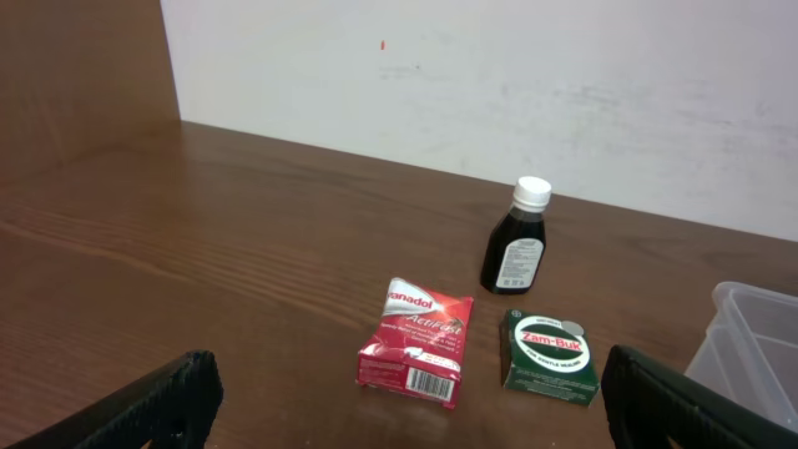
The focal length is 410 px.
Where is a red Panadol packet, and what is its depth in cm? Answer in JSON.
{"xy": [415, 343], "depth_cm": 27.4}
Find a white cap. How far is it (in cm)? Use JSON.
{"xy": [533, 192], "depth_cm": 33.3}
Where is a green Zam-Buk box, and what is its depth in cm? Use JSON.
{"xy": [550, 356], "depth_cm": 29.2}
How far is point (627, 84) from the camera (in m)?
0.503
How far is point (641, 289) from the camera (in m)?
0.417
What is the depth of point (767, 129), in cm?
48.8
